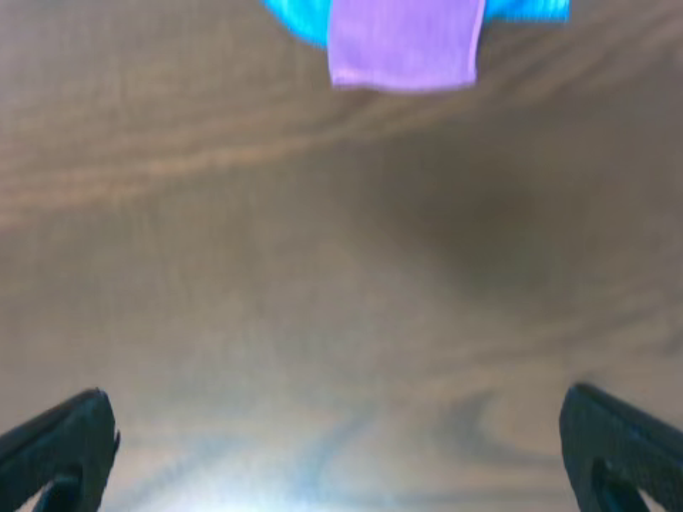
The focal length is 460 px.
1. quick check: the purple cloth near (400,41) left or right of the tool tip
right
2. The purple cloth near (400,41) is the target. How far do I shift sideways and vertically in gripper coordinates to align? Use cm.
right by 4.8 / up by 7.3
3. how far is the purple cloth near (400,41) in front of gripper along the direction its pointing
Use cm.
28.1
